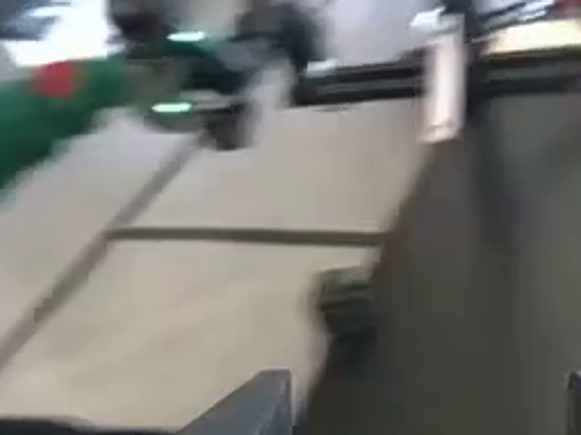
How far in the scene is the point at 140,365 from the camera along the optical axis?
7.229ft

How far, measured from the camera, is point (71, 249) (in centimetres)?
288.7

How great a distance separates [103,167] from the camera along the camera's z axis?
3359 millimetres

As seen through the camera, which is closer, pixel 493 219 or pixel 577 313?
pixel 577 313

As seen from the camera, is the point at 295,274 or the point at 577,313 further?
the point at 295,274

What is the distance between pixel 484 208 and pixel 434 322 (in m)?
0.166

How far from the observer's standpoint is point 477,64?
3.061ft

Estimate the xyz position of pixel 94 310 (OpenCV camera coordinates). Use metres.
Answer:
(-0.639, 0.313, 2.517)

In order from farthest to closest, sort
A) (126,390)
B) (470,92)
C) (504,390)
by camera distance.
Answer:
(126,390)
(470,92)
(504,390)

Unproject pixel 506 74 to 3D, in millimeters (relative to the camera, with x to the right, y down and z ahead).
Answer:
(277, -182, 936)

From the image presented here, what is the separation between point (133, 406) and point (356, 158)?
3.901 ft

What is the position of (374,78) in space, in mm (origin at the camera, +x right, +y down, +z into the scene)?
(121, -194, 1056)

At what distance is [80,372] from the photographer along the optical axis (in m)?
2.275

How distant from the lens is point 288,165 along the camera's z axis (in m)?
2.837

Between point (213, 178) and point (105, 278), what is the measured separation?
58.4cm

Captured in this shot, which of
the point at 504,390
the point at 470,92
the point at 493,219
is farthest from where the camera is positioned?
the point at 470,92

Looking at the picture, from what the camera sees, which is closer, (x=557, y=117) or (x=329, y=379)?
(x=329, y=379)

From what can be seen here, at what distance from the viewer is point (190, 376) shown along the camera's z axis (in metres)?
2.087

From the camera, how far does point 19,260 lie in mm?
2967

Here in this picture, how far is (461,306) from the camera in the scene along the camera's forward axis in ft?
2.183

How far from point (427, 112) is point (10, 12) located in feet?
10.750

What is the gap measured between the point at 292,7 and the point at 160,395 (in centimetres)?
134.8

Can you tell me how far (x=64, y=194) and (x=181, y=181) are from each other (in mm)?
580
